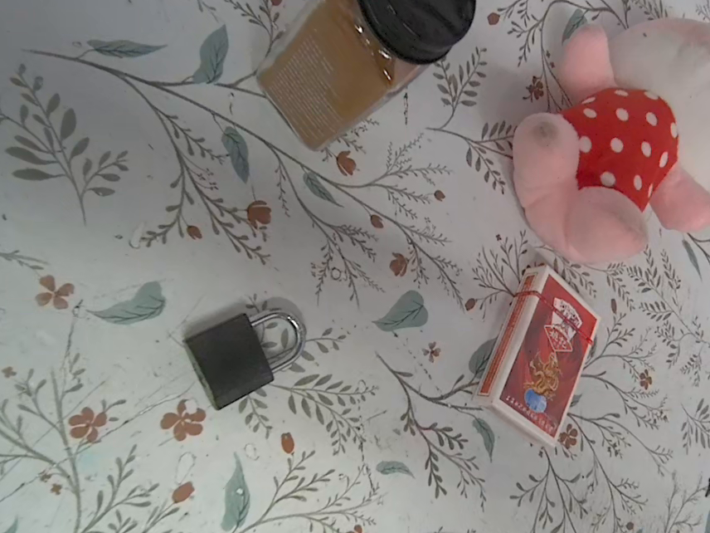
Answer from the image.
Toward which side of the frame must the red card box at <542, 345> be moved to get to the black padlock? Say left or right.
left
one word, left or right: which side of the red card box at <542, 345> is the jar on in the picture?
left
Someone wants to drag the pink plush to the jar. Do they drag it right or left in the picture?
left
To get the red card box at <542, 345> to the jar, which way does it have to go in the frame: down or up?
up
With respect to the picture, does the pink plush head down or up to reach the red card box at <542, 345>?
down
